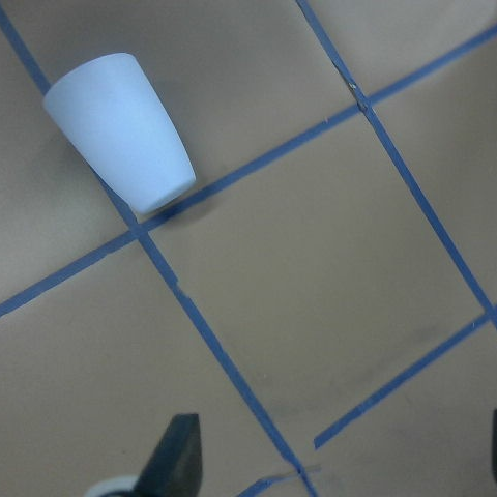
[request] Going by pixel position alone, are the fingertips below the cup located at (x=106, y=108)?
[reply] yes
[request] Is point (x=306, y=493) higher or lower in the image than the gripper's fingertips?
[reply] lower
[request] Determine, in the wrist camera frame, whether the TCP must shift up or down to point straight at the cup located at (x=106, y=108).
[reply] up
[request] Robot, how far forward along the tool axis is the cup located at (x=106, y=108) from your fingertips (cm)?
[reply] about 20.2cm
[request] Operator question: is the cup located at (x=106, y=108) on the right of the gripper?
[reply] no
